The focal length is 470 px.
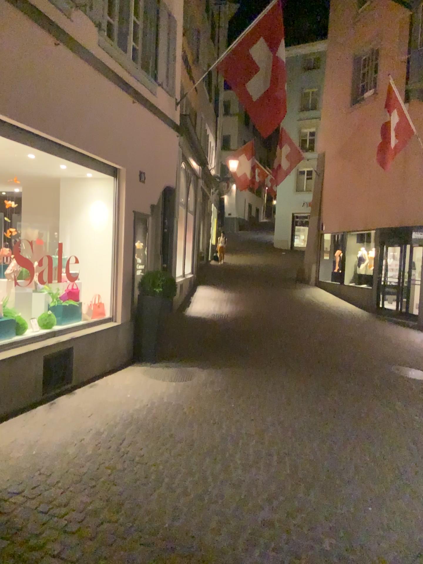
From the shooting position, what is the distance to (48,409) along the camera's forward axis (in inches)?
175

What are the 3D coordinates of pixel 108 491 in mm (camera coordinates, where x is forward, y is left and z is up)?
(3160, 692, -1451)

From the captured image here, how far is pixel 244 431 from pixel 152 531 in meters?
1.92

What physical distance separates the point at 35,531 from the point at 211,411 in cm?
258

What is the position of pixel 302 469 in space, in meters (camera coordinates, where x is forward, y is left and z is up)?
(3.97, -0.77, -1.64)

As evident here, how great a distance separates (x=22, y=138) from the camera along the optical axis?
4293mm

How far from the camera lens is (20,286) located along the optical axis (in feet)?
15.5

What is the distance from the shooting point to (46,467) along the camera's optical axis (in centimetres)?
338

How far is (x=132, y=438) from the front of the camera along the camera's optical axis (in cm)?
411

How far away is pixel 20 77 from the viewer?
418cm

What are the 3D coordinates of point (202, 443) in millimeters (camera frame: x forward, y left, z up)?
(4219, 72, -1502)

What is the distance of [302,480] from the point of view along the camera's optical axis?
377 cm

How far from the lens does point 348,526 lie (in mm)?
3217

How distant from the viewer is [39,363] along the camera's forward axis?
468 cm

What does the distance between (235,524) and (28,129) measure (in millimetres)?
3687
